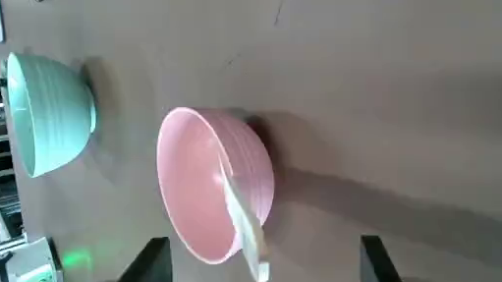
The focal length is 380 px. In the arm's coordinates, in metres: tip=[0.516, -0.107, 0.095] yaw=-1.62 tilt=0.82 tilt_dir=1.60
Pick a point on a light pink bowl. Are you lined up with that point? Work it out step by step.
Light pink bowl: pixel (195, 137)
Spot straight below the gripper: (268, 242)
Error right in the image ≈ -0.173 m
Error up in the image ≈ 0.001 m
Image right, in the arm's axes = (cos(yaw), sin(yaw)) = (cos(-1.62), sin(-1.62)) = (-0.049, -0.999)
Image up, in the arm's axes = (-sin(yaw), cos(yaw)) = (0.999, -0.049)
Move = error right × image right + error up × image up = -0.173 × (-0.049, -0.999) + 0.001 × (0.999, -0.049) = (0.009, 0.173) m
Goal = tip + move = (0.516, -0.107) + (0.009, 0.173) = (0.525, 0.066) m
Length of the move = √(0.009² + 0.173²) = 0.173 m
Lined up (within 0.02 m)? 0.173 ≥ 0.02, so no
